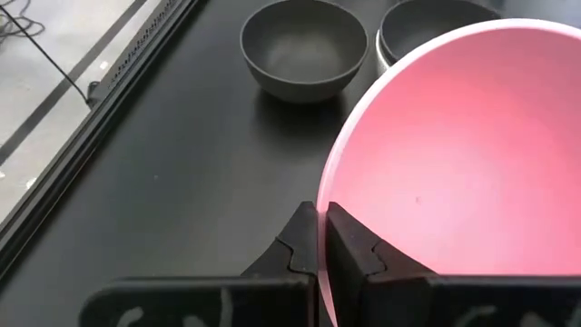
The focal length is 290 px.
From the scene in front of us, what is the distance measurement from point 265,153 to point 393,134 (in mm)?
246

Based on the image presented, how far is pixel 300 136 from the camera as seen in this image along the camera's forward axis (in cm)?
37.2

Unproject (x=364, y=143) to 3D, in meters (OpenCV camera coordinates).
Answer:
(0.029, -0.010, 0.120)

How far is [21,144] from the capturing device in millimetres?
1360

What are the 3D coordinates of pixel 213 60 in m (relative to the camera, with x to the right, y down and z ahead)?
(-0.117, -0.157, 0.435)

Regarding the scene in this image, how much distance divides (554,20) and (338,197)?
606 millimetres

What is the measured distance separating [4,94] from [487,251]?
7.000 ft

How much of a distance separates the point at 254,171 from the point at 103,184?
0.176m

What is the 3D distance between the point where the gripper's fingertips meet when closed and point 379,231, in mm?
39

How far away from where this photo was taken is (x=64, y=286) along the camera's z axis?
11.31 inches

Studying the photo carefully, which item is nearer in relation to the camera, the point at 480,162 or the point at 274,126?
the point at 480,162

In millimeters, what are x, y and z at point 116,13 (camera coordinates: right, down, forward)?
(-1150, -1000, 1896)

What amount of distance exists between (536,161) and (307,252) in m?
0.134

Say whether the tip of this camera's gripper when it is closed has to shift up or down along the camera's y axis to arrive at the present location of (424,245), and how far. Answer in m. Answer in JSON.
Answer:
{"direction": "down", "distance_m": 0.020}

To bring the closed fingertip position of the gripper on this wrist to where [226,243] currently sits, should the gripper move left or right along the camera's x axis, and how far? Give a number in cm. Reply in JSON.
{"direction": "left", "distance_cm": 8.0}

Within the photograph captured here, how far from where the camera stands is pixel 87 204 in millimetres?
328

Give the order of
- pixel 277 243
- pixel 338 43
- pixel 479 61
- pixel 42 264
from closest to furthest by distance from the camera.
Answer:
pixel 277 243 → pixel 479 61 → pixel 42 264 → pixel 338 43

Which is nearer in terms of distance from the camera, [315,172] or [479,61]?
[479,61]

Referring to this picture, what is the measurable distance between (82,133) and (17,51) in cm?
193.5

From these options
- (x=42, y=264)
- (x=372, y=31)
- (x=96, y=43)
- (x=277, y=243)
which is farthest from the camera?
(x=96, y=43)

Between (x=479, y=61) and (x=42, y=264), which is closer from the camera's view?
(x=479, y=61)

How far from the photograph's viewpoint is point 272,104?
15.58 inches

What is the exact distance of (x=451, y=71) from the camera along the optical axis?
0.371 ft

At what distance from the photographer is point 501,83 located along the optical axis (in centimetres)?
12.0

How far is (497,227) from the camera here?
14.7 cm

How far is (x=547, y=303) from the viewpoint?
0.116 feet

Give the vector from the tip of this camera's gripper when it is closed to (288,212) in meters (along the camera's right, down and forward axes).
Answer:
(-0.015, 0.031, 0.216)
